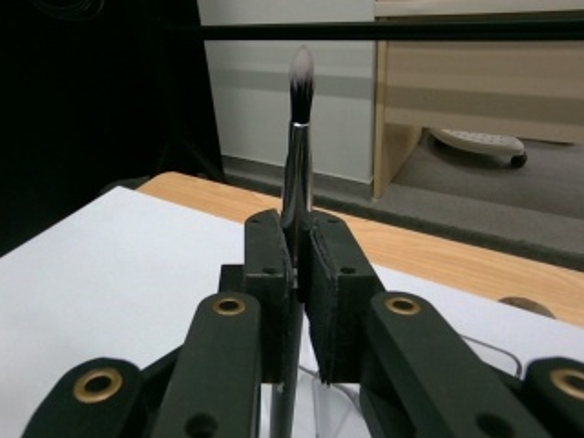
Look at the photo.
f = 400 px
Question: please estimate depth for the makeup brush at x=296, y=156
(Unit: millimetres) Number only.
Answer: 91

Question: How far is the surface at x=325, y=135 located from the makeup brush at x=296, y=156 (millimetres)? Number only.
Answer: 1501

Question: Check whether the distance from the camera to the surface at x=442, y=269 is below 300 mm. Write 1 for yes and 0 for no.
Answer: 0

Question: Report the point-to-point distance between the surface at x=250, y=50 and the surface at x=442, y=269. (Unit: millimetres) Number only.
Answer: 1307

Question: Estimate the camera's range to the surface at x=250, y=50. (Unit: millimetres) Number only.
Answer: 1493

